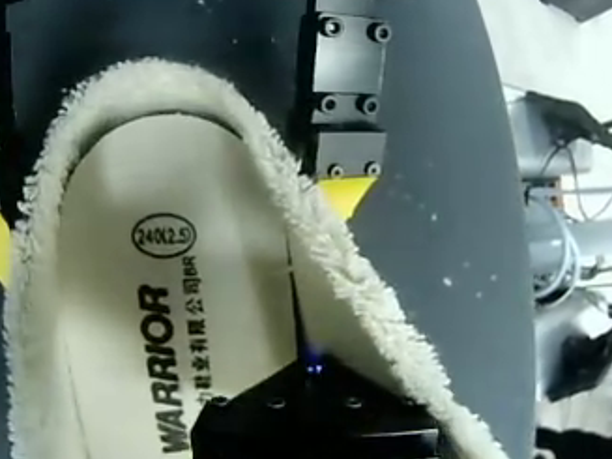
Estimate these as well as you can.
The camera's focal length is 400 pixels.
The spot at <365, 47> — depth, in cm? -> 9.4 cm
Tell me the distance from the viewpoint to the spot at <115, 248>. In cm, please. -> 9.4 cm
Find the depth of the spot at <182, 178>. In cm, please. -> 9.8 cm
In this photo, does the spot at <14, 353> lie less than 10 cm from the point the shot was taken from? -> Yes
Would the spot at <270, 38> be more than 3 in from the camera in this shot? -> Yes
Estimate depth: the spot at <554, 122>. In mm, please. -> 782 mm
